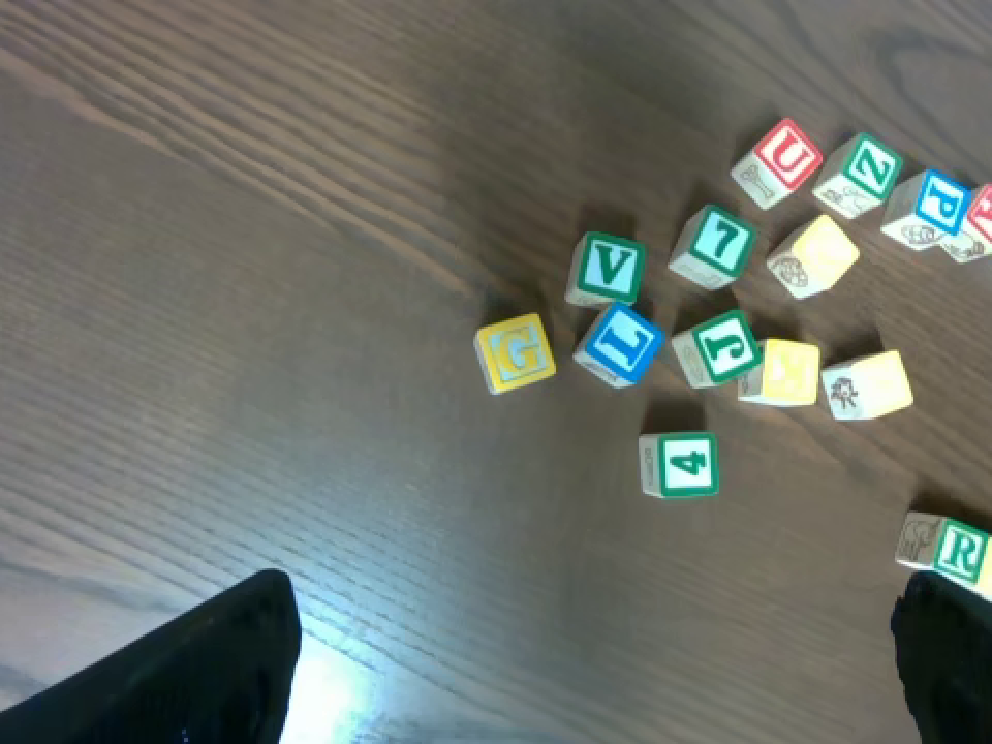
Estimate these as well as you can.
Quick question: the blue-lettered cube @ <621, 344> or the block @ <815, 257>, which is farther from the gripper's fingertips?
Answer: the block
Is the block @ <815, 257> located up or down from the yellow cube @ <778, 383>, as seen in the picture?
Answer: up
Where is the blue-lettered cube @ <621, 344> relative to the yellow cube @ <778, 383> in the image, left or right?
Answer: left
